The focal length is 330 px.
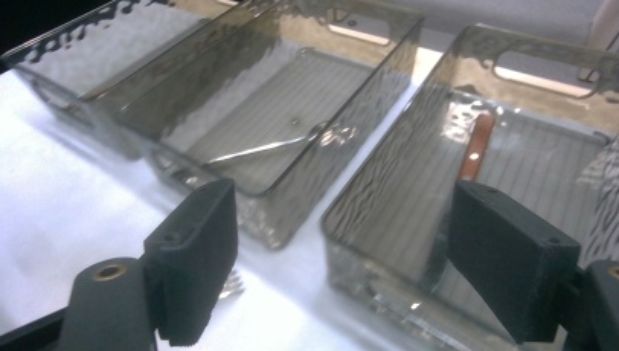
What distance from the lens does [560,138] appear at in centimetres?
30.9

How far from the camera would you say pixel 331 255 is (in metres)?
0.20

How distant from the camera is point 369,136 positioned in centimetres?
32.9

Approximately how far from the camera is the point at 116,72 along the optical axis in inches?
16.96

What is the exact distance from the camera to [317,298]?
9.25 inches

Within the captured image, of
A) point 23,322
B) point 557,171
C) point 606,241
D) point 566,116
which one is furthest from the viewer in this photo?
point 566,116

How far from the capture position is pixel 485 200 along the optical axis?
0.273 ft

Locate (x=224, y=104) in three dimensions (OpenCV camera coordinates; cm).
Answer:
(-9.0, -7.6, 35.5)

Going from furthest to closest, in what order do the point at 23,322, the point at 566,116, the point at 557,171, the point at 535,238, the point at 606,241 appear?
the point at 566,116 → the point at 557,171 → the point at 23,322 → the point at 606,241 → the point at 535,238

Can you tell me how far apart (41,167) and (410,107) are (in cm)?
36.2

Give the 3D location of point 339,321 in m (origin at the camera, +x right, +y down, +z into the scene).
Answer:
(0.020, 0.099, 0.224)

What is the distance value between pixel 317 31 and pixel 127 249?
321mm

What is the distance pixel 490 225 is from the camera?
80 mm

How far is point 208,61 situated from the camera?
0.32 meters

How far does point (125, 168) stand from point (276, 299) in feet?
0.68

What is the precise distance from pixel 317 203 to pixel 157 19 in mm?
359

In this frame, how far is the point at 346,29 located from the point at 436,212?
0.24 m

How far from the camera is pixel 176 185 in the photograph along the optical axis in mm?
289

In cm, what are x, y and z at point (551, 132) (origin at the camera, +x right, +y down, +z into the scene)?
(23.3, -4.2, 31.5)

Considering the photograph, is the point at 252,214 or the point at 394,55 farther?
the point at 394,55

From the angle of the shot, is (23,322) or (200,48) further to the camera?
(200,48)

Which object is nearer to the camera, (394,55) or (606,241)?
(606,241)

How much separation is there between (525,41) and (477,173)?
12.4 centimetres
